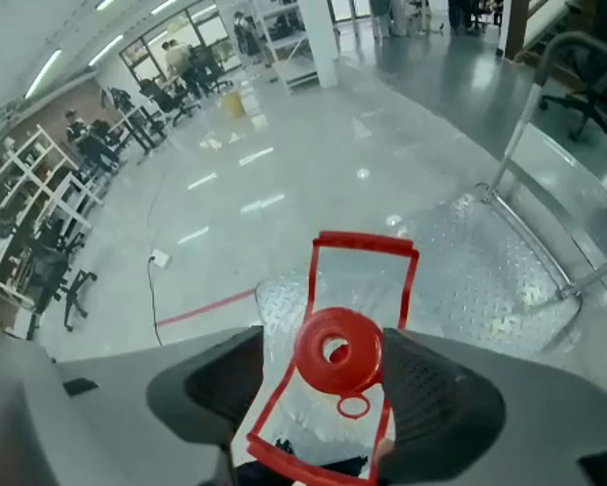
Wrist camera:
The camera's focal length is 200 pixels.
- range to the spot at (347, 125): 1.49 m
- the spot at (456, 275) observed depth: 0.56 m
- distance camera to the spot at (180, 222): 1.50 m
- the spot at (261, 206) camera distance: 1.29 m
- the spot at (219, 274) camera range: 1.12 m
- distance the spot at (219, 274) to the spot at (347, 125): 1.44 m
